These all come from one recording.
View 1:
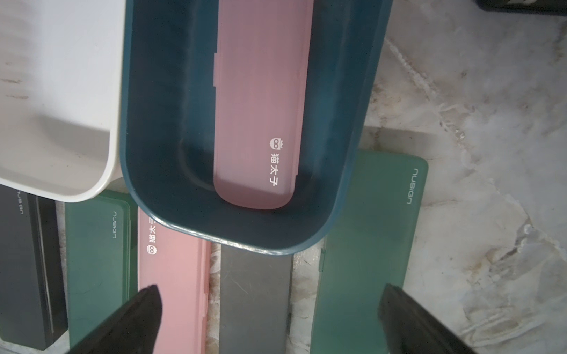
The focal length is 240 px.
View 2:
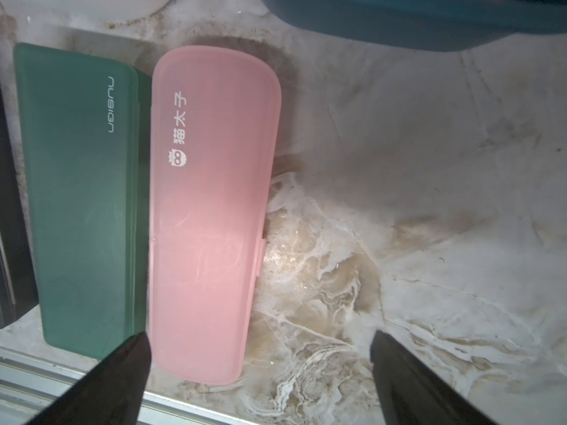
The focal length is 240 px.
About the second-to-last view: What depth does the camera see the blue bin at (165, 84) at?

The blue bin at (165, 84) sits about 18.9 centimetres away.

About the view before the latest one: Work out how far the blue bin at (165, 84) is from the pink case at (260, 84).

Estimated: 8.0 centimetres.

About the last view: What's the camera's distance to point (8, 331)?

20.1 centimetres from the camera.

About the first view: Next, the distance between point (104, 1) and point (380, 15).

That's roughly 24.8 centimetres.

